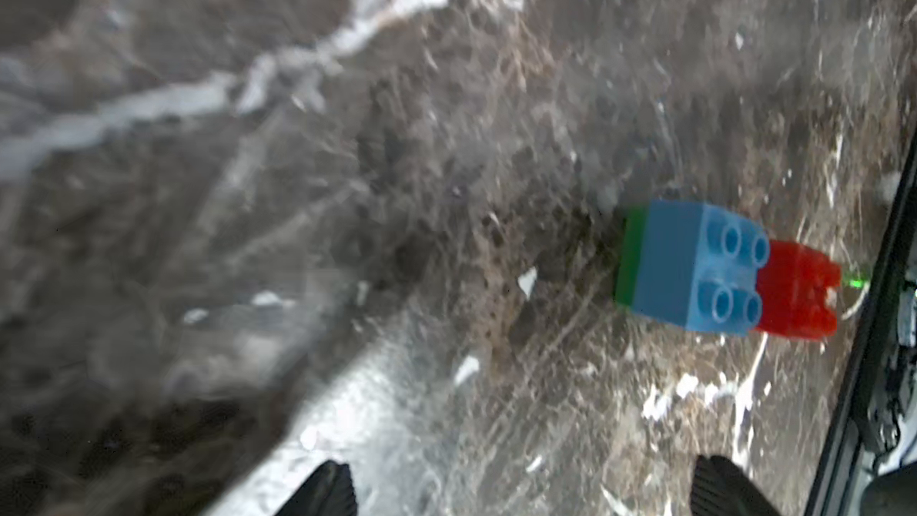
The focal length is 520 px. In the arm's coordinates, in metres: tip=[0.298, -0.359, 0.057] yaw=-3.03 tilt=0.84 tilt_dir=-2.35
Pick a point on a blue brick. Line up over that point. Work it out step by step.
Blue brick: at (706, 249)
Spot straight below the gripper: (409, 412)
Gap right in the picture ~ 0.068 m
Gap up in the picture ~ 0.036 m
Picture right, in the arm's axes = (cos(yaw), sin(yaw)) = (cos(-3.03), sin(-3.03)) = (-0.994, -0.111)
Picture up, in the arm's axes = (-sin(yaw), cos(yaw)) = (0.111, -0.994)
Move = gap right * picture right + gap up * picture up = 0.068 * (-0.994, -0.111) + 0.036 * (0.111, -0.994) = (-0.064, -0.043) m
Target = tip + move = (0.298, -0.359) + (-0.064, -0.043) = (0.234, -0.402) m
Length of the move = sqrt((-0.064)**2 + (-0.043)**2) = 0.077 m
Lined up before moving (within 0.02 m)? 0.077 >= 0.02, so no
